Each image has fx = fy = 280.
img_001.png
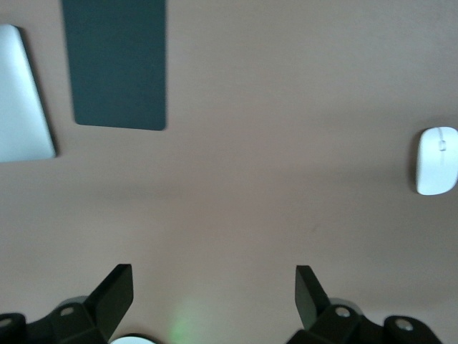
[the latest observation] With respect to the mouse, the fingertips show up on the left side of the frame.
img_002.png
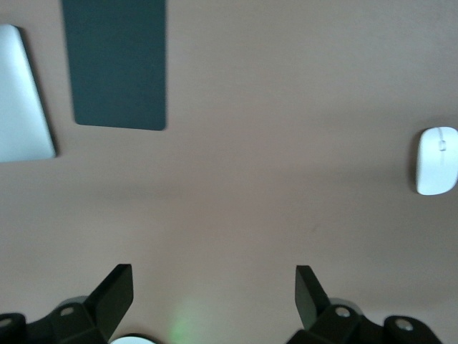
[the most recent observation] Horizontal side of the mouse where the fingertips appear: left
